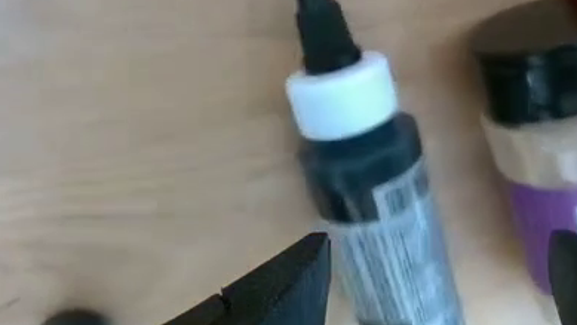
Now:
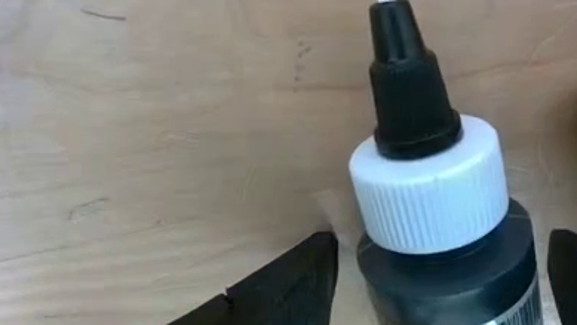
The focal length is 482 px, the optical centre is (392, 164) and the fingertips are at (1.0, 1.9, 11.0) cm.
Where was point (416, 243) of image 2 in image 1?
[334, 132]
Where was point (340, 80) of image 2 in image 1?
[274, 28]
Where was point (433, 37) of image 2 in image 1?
out of view
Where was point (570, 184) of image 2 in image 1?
[451, 111]
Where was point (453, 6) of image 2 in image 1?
out of view
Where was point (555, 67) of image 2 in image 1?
[434, 22]
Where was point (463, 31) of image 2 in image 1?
out of view
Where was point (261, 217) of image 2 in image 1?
[222, 134]
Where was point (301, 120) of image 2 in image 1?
[248, 59]
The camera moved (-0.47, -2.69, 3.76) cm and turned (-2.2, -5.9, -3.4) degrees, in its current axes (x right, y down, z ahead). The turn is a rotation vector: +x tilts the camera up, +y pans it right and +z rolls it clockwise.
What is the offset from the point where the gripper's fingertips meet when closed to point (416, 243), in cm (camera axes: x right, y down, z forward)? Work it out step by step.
Match in image 1: (334, 132)
Lens distortion: small
Without the rotation = (334, 132) rotated by (2.2, 5.9, 3.4) degrees = (386, 112)
Shift in y = 112 - 243 = -131 px
Pixels from centre = 112 - 164 = -52 px
Depth = (focal length × move down - pixels from centre × move ahead) / shift = (482 × (-2.69) - (-52) × 3.76) / (-131) = (-1296.58 - (-195.52)) / (-131) = -1101.06 / (-131) = 8.4 cm
Right of the camera = (x - centre x) × depth / focal length = (416 - 392) × 8.4 / 482 = 0.4 cm
Down from the camera = (y - centre y) × depth / focal length = (243 - 164) × 8.4 / 482 = 1.4 cm
From the fingertips = (right, down, depth) - fingertips = (0.4, 1.4, 8.4) - (1.0, 1.9, 11.0) = (-0.6, -0.5, -2.6) cm
If I closed now, would that point be between the fingertips? maybe
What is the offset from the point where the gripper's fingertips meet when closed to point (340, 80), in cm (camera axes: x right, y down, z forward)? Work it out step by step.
Match in image 1: (274, 28)
Lens distortion: small
Without the rotation = (274, 28) rotated by (2.2, 5.9, 3.4) degrees = (333, 5)
Shift in y = 5 - 80 = -75 px
Pixels from centre = 5 - 164 = -159 px
Depth = (focal length × move down - pixels from centre × move ahead) / shift = (482 × (-2.69) - (-159) × 3.76) / (-75) = (-1296.58 - (-597.84)) / (-75) = -698.74 / (-75) = 9.3 cm
Right of the camera = (x - centre x) × depth / focal length = (340 - 392) × 9.3 / 482 = -1.0 cm
Down from the camera = (y - centre y) × depth / focal length = (80 - 164) × 9.3 / 482 = -1.6 cm
From the fingertips = (right, down, depth) - fingertips = (-1.0, -1.6, 9.3) - (1.0, 1.9, 11.0) = (-2.0, -3.5, -1.7) cm
If I closed now, would that point be between the fingertips? no
